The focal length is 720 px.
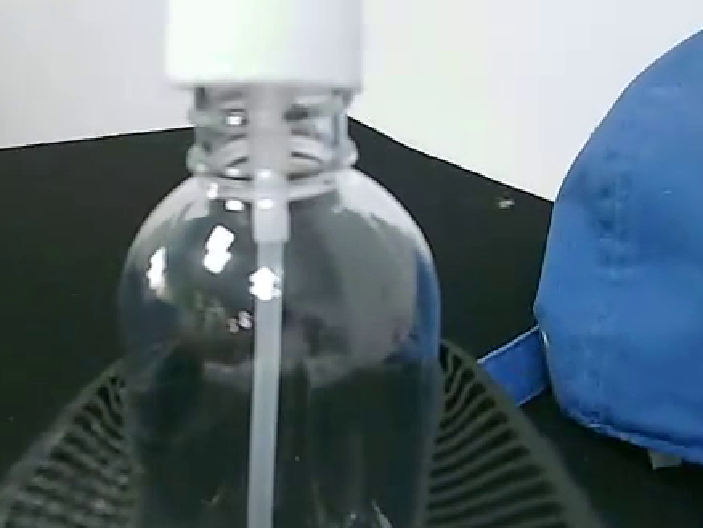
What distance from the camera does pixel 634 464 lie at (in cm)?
21.0

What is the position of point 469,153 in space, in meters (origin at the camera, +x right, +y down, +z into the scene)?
(0.083, -0.078, 0.505)

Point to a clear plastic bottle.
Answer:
(278, 310)

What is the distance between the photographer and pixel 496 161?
49.0 cm

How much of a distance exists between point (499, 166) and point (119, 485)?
16.79 inches

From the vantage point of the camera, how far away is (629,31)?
0.406 meters

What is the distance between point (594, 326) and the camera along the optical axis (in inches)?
8.39

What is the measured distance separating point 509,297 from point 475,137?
0.651ft

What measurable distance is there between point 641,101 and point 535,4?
246mm

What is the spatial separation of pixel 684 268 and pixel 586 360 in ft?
0.127

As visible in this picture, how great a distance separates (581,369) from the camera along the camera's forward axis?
8.50 inches

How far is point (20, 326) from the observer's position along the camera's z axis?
255 mm

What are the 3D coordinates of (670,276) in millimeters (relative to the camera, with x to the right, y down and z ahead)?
(87, 3, 198)

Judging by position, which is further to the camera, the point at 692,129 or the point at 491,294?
the point at 491,294

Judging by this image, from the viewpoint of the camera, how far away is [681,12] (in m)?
0.384

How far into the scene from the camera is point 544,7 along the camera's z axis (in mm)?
436

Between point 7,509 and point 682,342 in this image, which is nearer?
point 7,509
